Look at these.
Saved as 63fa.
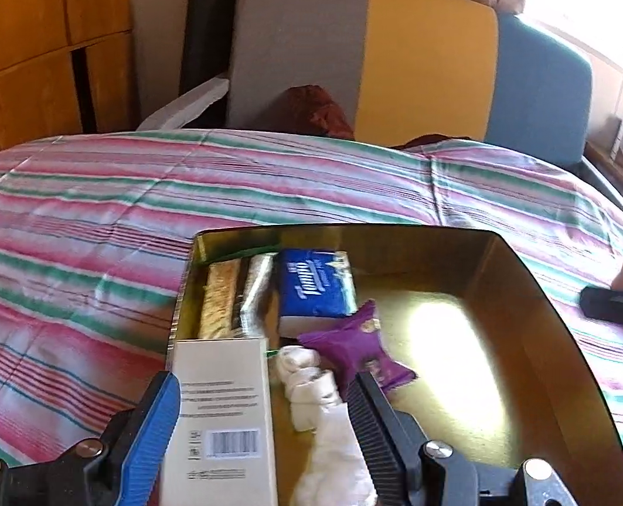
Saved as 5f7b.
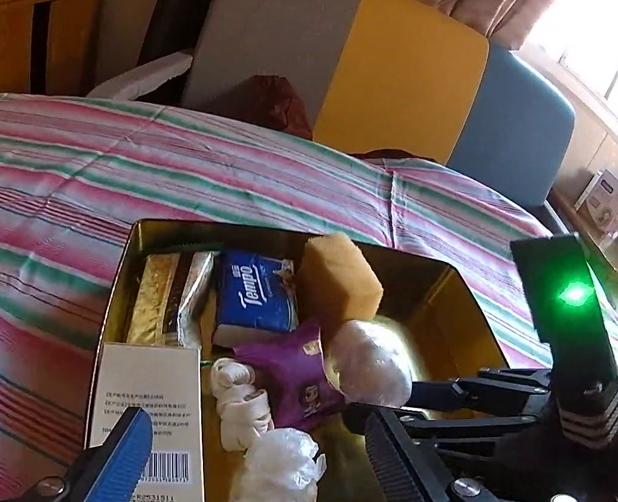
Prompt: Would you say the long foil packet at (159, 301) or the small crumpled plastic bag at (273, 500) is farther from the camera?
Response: the long foil packet

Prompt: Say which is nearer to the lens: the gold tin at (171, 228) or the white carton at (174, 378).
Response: the white carton

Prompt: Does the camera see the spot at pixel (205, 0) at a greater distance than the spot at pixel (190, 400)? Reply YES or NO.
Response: YES

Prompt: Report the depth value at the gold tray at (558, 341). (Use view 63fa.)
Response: roughly 223 millimeters

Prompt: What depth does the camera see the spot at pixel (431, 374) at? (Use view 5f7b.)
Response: roughly 285 millimeters

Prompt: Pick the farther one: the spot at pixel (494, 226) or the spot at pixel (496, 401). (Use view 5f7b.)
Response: the spot at pixel (494, 226)

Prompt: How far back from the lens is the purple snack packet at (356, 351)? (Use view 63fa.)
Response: roughly 205 millimeters

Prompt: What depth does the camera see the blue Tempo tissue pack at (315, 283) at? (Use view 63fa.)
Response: roughly 250 millimeters

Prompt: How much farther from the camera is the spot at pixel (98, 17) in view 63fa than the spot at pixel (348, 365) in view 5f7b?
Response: 649 millimeters

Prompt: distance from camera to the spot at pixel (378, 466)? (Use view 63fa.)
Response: roughly 80 millimeters

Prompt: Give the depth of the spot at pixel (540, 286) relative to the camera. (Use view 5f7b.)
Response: roughly 90 millimeters

